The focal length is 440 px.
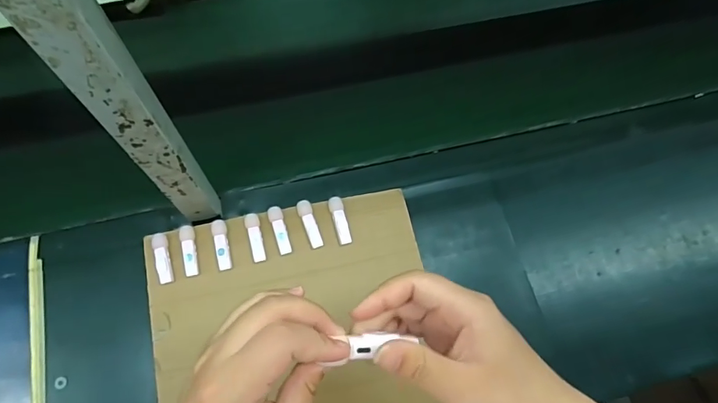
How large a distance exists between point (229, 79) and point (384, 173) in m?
0.334

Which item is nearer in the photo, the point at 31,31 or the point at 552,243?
the point at 31,31

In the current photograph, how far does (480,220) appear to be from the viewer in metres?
0.704

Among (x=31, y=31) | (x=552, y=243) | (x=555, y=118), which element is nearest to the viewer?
(x=31, y=31)

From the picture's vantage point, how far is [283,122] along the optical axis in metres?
0.818

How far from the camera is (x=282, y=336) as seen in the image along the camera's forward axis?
0.711ft

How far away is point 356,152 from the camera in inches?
33.13

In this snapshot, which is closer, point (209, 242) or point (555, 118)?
point (209, 242)

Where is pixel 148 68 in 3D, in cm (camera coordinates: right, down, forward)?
(-35.4, -22.4, 72.2)

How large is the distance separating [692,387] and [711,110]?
0.706m

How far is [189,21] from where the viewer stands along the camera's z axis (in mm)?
767

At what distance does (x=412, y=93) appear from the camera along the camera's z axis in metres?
0.830

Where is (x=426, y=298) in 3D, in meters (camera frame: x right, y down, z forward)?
(0.039, 0.057, 0.262)

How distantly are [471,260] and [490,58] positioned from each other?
0.381m

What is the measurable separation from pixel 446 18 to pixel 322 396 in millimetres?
654

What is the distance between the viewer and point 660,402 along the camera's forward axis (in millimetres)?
1218

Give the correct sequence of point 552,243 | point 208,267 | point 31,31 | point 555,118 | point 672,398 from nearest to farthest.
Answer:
point 31,31, point 208,267, point 552,243, point 555,118, point 672,398

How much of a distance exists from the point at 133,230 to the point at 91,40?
0.445 meters

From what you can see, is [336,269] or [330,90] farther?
[330,90]

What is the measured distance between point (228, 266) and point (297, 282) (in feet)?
0.295

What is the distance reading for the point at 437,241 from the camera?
668 millimetres

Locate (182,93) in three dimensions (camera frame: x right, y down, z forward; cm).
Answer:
(-30.8, -18.9, 75.3)

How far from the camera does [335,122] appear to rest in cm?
83.5
